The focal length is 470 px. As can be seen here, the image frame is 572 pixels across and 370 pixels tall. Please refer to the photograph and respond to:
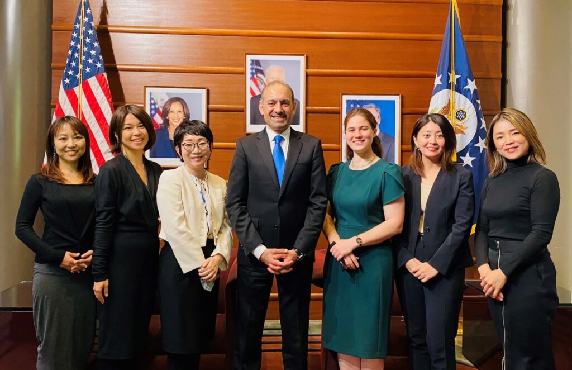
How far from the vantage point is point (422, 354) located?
2291 mm

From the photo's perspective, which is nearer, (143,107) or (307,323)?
(307,323)

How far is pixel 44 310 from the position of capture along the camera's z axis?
2291 mm

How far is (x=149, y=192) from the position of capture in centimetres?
235

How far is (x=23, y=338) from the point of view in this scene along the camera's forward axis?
262cm

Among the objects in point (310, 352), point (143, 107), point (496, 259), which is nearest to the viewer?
point (496, 259)

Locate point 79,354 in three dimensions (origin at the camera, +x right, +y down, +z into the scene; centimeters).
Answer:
(-103, 84, 234)

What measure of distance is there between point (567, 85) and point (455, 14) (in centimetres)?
113

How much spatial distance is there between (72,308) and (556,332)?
2.50 metres

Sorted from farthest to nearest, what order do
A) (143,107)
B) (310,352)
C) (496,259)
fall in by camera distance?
(143,107) > (310,352) > (496,259)

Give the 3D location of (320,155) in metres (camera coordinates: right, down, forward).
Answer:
(0.18, -0.15, 2.37)

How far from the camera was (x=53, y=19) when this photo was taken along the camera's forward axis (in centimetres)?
409

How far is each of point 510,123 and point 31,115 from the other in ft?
12.0

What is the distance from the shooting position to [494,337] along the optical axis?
2723mm

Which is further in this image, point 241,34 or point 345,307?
point 241,34

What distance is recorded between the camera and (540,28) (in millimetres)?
4105

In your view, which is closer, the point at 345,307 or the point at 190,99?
the point at 345,307

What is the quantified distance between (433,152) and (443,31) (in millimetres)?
2396

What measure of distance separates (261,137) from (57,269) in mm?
1197

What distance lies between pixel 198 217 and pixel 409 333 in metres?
1.19

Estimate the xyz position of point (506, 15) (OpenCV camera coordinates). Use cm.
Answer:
(205, -157, 438)

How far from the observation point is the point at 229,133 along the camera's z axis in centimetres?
417

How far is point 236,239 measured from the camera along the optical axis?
405 cm
